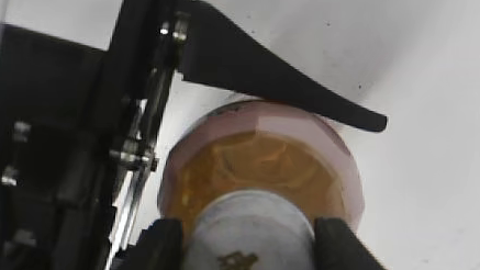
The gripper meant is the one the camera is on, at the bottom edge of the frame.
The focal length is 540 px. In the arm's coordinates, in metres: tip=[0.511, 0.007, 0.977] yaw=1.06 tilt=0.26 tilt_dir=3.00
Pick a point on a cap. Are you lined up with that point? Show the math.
Cap: pixel (247, 269)
Where the gripper would land: (250, 261)
Error right in the image ≈ 0.001 m
Error up in the image ≈ 0.005 m
Image right, in the arm's axes = (cos(yaw), sin(yaw)) = (cos(1.06), sin(1.06)) = (0.489, 0.872)
Image up, in the arm's axes = (-sin(yaw), cos(yaw)) = (-0.872, 0.489)
Move = error right × image right + error up × image up = 0.001 × (0.489, 0.872) + 0.005 × (-0.872, 0.489) = (-0.004, 0.003) m
Goal = tip + move = (0.511, 0.007) + (-0.004, 0.003) = (0.507, 0.010) m
Distance to move = √((-0.004)² + 0.003²) = 0.005 m
Lined up (within 0.02 m)? 0.005 < 0.02, so yes
